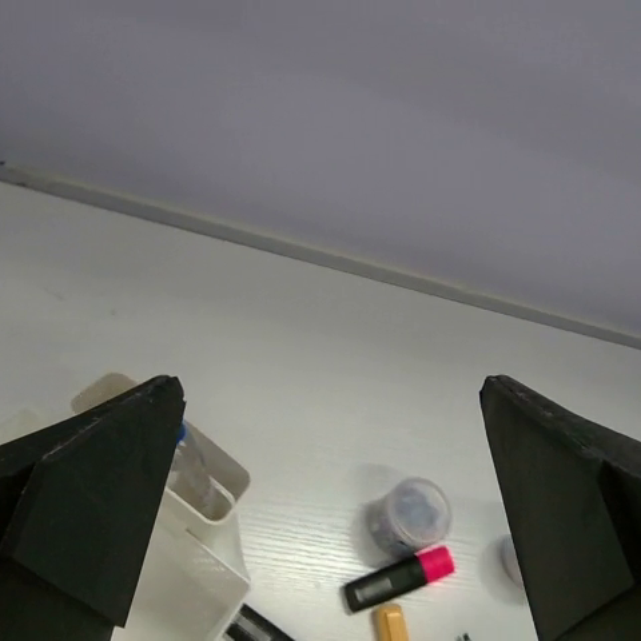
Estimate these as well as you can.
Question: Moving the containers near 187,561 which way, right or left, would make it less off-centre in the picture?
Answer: right

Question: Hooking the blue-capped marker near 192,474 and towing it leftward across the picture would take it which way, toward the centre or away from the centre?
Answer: away from the centre

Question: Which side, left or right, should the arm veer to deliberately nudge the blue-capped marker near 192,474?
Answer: left

